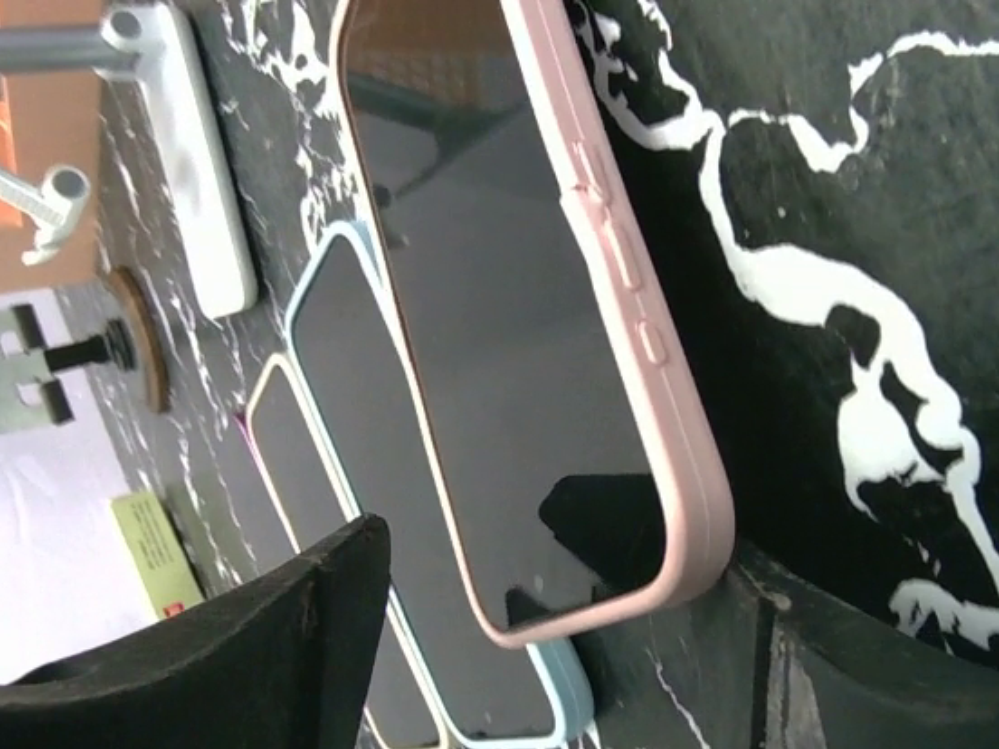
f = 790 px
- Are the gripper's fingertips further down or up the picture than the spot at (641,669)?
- Up.
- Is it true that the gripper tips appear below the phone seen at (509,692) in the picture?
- No.
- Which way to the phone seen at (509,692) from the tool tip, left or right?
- Left.
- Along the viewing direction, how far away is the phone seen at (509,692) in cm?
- About 21.0 cm.
